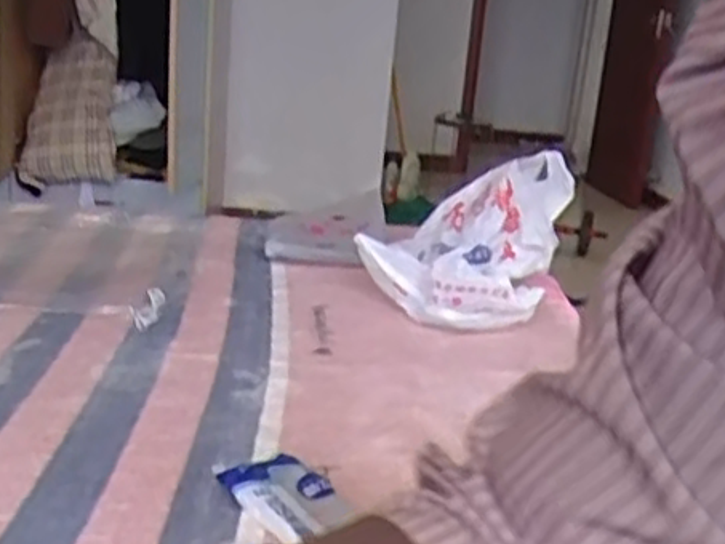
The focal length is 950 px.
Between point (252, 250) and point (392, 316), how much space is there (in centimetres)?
56.8

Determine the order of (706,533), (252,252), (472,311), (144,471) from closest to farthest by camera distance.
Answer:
(706,533) < (144,471) < (472,311) < (252,252)

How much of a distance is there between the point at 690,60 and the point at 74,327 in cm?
143.5

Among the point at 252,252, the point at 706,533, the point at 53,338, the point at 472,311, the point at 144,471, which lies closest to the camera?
the point at 706,533

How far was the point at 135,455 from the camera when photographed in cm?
112.4

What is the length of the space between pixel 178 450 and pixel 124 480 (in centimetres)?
9.5

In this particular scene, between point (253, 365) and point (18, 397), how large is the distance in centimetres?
37.5

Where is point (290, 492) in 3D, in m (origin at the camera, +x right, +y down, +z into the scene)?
(-0.078, 0.239, 1.028)

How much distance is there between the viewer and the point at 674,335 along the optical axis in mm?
275

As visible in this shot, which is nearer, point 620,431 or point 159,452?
point 620,431

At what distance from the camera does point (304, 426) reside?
4.162 feet

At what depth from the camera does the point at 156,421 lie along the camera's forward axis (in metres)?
1.224

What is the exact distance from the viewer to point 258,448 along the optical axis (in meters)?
1.159

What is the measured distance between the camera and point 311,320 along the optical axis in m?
1.729

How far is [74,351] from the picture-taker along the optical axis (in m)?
1.437

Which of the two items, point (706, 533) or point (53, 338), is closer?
point (706, 533)

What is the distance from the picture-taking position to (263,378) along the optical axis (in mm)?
1451

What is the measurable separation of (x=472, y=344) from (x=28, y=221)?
46.05 inches

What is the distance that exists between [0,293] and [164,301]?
0.287m

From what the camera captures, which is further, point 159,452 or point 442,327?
point 442,327

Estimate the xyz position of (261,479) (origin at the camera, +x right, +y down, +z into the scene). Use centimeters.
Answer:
(-11.2, 22.9, 104.5)

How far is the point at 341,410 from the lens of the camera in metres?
1.328

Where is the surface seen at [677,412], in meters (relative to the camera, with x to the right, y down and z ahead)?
(0.090, 0.040, 0.275)
